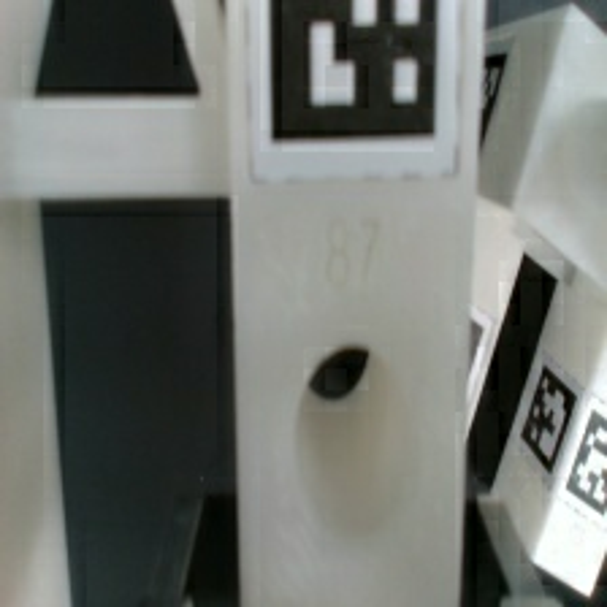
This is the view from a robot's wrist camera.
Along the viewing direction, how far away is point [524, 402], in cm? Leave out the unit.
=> 19.0
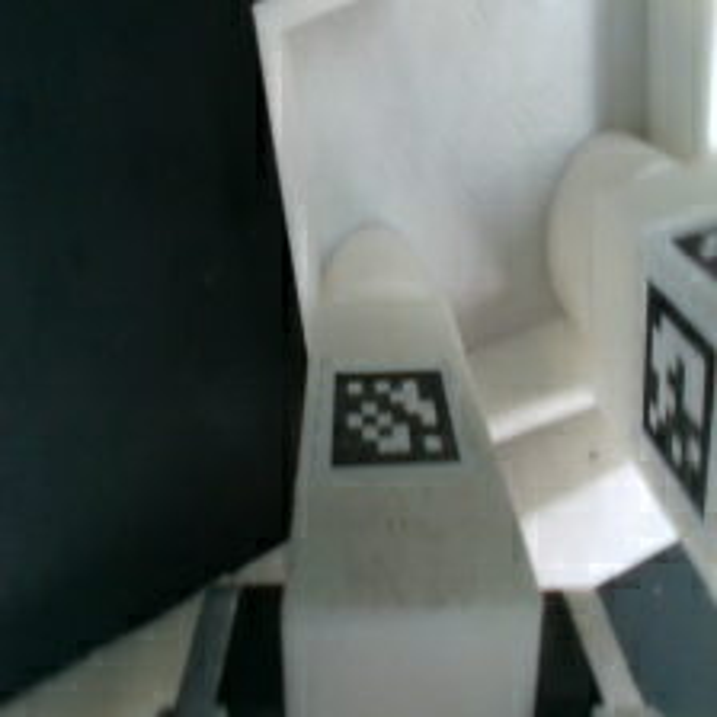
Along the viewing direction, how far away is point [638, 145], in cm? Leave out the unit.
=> 13.4
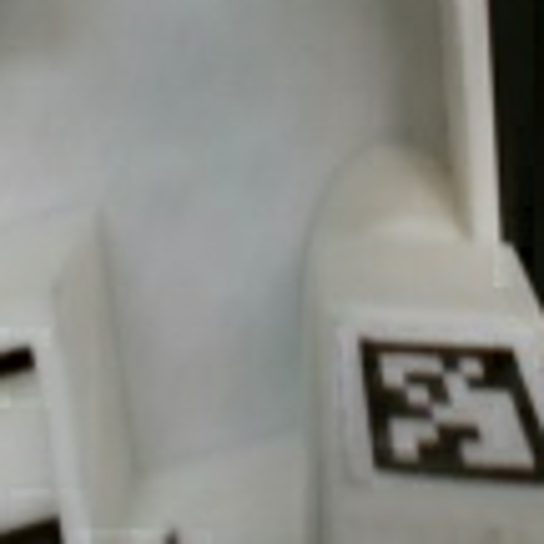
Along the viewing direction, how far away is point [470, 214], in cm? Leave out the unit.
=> 12.2
